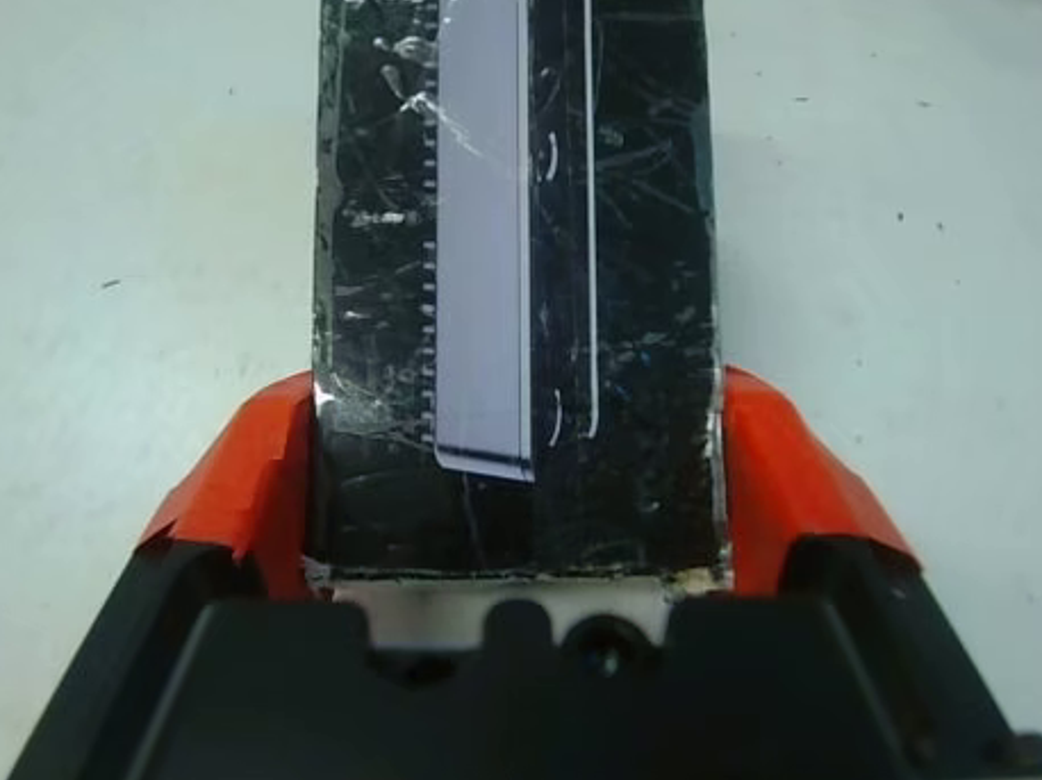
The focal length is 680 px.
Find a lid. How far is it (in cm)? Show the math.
Pixel: (513, 219)
Opposite edges: (317, 229), (710, 229)
Apparent size = 710 - 317 = 393 px
Real size ≈ 6.1 cm
Depth = focal length × real size / apparent size = 680 × 6.1 / 393 = 10.6 cm
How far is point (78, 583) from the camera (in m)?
0.111
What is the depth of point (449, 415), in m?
0.102
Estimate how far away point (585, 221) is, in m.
0.106
